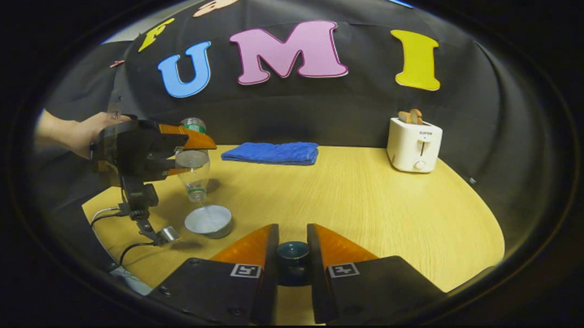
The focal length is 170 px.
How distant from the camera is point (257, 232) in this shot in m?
0.124

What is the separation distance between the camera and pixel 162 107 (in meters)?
0.540

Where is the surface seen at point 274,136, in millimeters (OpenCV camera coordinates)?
(-70, -127, 664)

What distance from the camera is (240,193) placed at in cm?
38.2

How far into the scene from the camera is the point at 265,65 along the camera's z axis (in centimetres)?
43.9

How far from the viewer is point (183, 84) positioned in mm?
498

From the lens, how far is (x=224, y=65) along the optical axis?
0.445m

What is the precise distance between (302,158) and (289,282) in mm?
432

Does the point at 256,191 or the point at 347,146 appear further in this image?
the point at 347,146

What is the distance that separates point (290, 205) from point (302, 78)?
43.3cm

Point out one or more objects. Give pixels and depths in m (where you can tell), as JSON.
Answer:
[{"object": "dark teacup lid", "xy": [292, 254], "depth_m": 0.098}, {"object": "white toaster", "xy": [414, 144], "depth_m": 0.349}, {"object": "folded blue towel", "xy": [271, 152], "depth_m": 0.592}, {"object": "bottle", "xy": [193, 172]}, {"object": "round wooden table", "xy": [356, 197], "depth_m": 0.323}]

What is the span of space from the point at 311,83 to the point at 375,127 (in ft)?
0.926

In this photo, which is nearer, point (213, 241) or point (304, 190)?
point (213, 241)

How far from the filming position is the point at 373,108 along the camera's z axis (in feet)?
1.566

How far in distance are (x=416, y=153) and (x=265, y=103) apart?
1.752 feet

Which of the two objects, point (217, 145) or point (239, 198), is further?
point (217, 145)

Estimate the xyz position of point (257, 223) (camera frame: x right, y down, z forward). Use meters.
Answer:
(-0.064, 0.121, 0.279)

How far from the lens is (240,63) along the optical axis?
0.439 m
